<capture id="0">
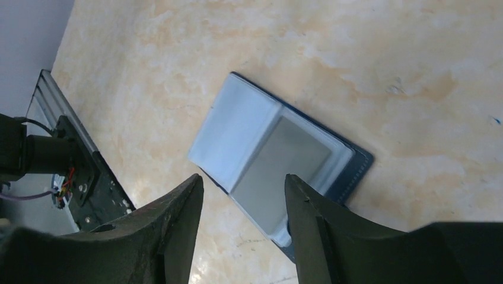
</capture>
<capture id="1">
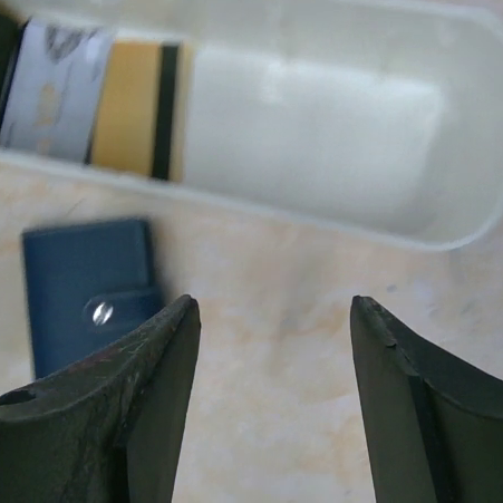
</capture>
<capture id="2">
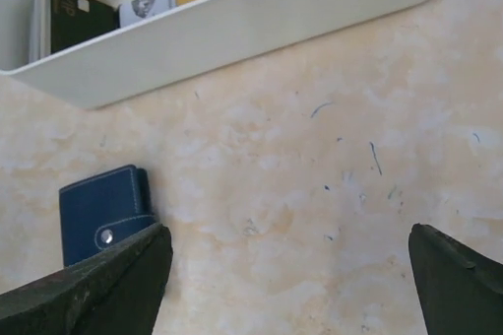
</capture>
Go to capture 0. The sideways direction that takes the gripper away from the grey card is left.
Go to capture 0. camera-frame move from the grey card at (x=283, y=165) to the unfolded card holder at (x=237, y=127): 3.9 cm left, 3.3 cm up and 2.8 cm forward
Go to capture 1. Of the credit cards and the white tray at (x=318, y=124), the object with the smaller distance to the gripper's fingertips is the white tray.
